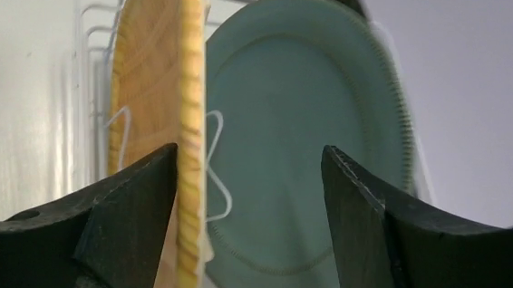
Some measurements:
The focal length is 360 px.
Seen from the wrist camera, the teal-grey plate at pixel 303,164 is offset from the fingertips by 3.2cm right.
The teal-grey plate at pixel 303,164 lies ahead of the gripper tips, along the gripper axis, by 3.9cm.
